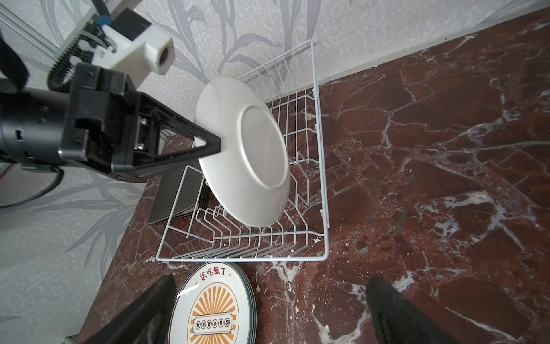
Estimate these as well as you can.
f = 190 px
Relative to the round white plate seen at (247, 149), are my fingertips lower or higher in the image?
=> lower
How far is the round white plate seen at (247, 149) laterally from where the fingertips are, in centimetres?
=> 2.2 left
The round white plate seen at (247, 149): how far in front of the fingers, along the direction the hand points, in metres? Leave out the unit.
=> 0.156
